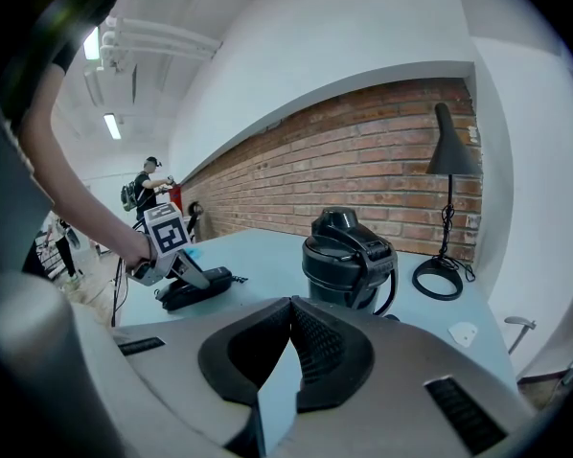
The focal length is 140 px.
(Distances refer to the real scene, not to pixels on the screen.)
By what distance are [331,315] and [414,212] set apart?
578 mm

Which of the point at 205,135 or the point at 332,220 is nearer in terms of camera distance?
the point at 332,220

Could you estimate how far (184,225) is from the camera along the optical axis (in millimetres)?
233

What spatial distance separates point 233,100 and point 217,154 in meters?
0.52

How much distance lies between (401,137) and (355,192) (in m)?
0.28

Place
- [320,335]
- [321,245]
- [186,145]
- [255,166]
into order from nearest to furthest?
[320,335] < [321,245] < [255,166] < [186,145]

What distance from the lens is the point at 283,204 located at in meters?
0.86

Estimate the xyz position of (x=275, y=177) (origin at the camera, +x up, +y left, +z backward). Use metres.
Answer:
(0.316, 0.070, -0.861)

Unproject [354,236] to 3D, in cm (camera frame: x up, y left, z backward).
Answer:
(-0.6, -5.5, -11.2)

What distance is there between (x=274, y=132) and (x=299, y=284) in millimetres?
853

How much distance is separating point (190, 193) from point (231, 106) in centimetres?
206.3

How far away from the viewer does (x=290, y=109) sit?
58.6 centimetres

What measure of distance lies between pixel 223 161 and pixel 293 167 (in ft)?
2.92

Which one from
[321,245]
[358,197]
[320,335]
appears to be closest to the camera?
[320,335]

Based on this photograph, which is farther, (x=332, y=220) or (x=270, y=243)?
(x=270, y=243)

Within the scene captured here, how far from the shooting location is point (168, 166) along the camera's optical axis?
11.122ft

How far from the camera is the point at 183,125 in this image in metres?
1.86

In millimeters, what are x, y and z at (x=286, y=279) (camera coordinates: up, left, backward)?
(-145, -1, -405)

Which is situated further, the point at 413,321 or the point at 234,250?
the point at 234,250

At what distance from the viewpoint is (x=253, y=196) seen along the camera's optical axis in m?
1.05

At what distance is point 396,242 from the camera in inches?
19.34

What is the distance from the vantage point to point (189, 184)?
2330mm

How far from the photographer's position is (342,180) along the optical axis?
0.59 meters
